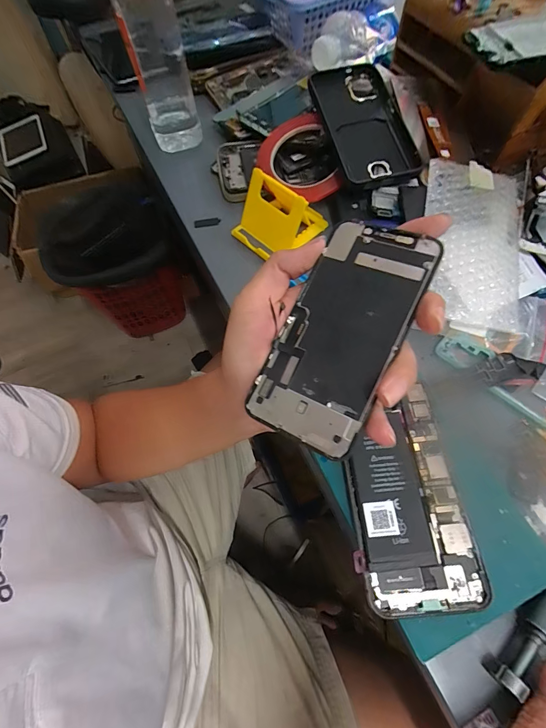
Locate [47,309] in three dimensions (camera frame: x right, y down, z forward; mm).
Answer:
(-838, -203, 1242)

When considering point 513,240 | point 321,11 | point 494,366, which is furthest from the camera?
point 321,11

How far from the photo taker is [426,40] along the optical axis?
1.258ft

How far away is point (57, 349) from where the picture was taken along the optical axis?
1.156 meters

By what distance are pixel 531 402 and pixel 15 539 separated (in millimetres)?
396

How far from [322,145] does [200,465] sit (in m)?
0.434

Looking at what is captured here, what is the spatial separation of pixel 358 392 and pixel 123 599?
287mm

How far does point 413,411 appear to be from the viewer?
0.251 meters

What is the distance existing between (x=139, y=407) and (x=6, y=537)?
138mm

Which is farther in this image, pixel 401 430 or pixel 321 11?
pixel 321 11

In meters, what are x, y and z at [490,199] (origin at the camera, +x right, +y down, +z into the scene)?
(0.210, -0.159, 0.322)

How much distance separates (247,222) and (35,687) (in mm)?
397

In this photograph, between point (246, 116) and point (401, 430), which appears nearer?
point (401, 430)

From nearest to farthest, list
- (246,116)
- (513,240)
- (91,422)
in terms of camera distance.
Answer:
(513,240) < (91,422) < (246,116)

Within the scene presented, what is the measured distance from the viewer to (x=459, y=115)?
0.388 meters

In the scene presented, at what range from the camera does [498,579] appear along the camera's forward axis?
20.6 cm

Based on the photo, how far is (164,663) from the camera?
30.6cm

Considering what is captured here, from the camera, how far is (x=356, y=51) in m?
0.434

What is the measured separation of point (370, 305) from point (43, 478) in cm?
28.6

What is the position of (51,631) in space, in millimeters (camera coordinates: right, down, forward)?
(-149, 181, 225)

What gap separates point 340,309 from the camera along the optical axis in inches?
8.26

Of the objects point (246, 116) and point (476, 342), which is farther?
point (246, 116)

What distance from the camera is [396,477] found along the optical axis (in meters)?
0.232
